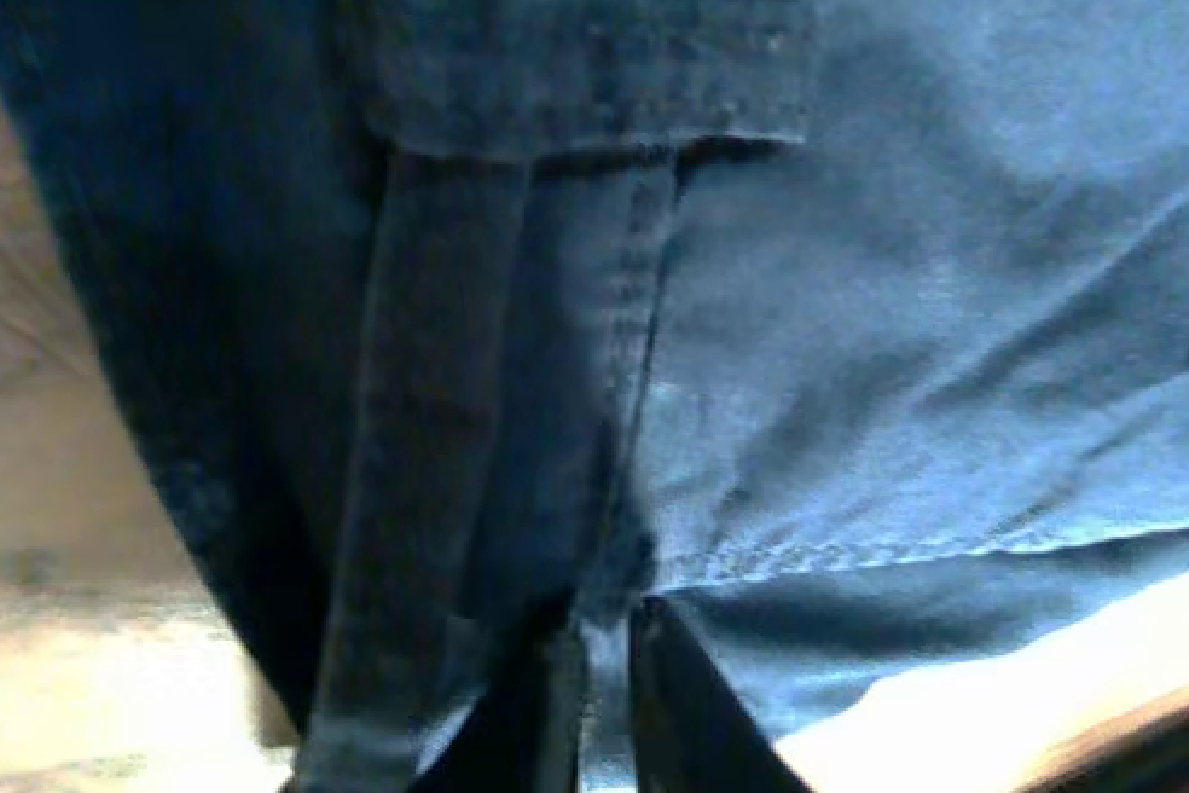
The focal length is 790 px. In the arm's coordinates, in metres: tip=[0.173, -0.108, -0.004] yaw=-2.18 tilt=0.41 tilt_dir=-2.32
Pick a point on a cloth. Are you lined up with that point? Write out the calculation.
Cloth: at (750, 274)
Spot straight below the gripper: (593, 624)
Error right in the image ~ 0.020 m
Error up in the image ~ 0.042 m
Image right, in the arm's axes = (cos(yaw), sin(yaw)) = (cos(-2.18), sin(-2.18)) = (-0.572, -0.820)
Image up, in the arm's axes = (-sin(yaw), cos(yaw)) = (0.820, -0.572)
Move = error right * image right + error up * image up = 0.020 * (-0.572, -0.820) + 0.042 * (0.820, -0.572) = (0.023, -0.040) m
New position = tip + move = (0.173, -0.108) + (0.023, -0.040) = (0.196, -0.148) m
Distance to move = sqrt(0.023**2 + (-0.040)**2) = 0.046 m
Lined up (within 0.02 m)? 0.046 >= 0.02, so no
